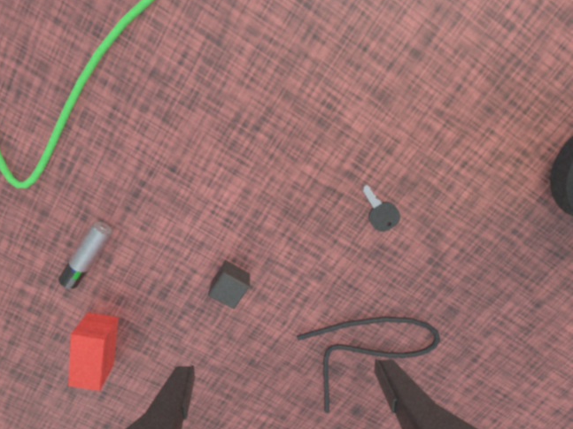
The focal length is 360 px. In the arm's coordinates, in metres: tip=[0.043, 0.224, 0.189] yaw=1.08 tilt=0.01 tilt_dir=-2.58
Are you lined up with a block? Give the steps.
Block: pixel (229, 285)
Going straight down, the gripper lands at: (269, 226)
Offset right in the image: about -0.036 m
Offset up in the image: about -0.043 m
Image right, in the arm's axes = (cos(yaw), sin(yaw)) = (cos(1.08), sin(1.08)) = (0.471, 0.882)
Image up, in the arm's axes = (-sin(yaw), cos(yaw)) = (-0.882, 0.471)
Move = offset right * image right + offset up * image up = -0.036 * (0.471, 0.882) + (-0.043) * (-0.882, 0.471) = (0.021, -0.052) m
New position = tip + move = (0.043, 0.224) + (0.021, -0.052) = (0.064, 0.172) m
Distance to move = sqrt(0.021^2 + (-0.052)^2) = 0.056 m
Lined up (within 0.02 m)? 0.056 >= 0.02, so no
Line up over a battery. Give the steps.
Battery: pixel (85, 255)
Going straight down, the gripper lands at: (269, 226)
Offset right in the image: about -0.160 m
Offset up in the image: about -0.015 m
Image right, in the arm's axes = (cos(yaw), sin(yaw)) = (cos(1.08), sin(1.08)) = (0.471, 0.882)
Image up, in the arm's axes = (-sin(yaw), cos(yaw)) = (-0.882, 0.471)
Move = offset right * image right + offset up * image up = -0.160 * (0.471, 0.882) + (-0.015) * (-0.882, 0.471) = (-0.062, -0.148) m
New position = tip + move = (0.043, 0.224) + (-0.062, -0.148) = (-0.019, 0.076) m
Distance to move = sqrt((-0.062)^2 + (-0.148)^2) = 0.160 m
Lined up to begin with (within 0.02 m)? 0.160 >= 0.02, so no
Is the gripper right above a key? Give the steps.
Key: pixel (382, 212)
Going straight down, the gripper lands at: (269, 226)
Offset right in the image: about 0.099 m
Offset up in the image: about 0.011 m
Image right, in the arm's axes = (cos(yaw), sin(yaw)) = (cos(1.08), sin(1.08)) = (0.471, 0.882)
Image up, in the arm's axes = (-sin(yaw), cos(yaw)) = (-0.882, 0.471)
Move = offset right * image right + offset up * image up = 0.099 * (0.471, 0.882) + 0.011 * (-0.882, 0.471) = (0.037, 0.092) m
New position = tip + move = (0.043, 0.224) + (0.037, 0.092) = (0.080, 0.316) m
Distance to move = sqrt(0.037^2 + 0.092^2) = 0.099 m
Lined up (within 0.02 m)? 0.099 >= 0.02, so no
